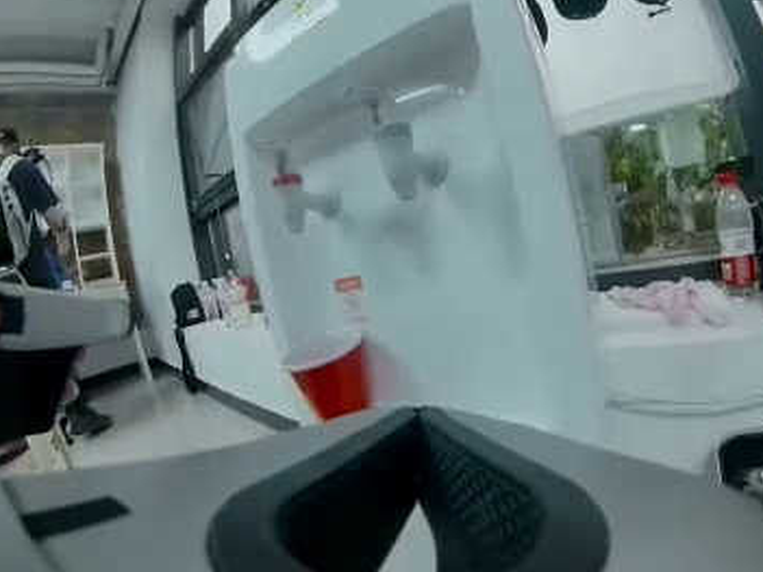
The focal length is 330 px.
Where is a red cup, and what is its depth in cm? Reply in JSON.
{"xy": [327, 366], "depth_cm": 26.9}
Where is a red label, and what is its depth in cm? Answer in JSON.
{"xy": [731, 270], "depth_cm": 44.6}
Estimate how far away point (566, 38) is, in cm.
69.2
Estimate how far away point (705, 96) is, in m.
0.563
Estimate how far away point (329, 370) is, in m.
0.271
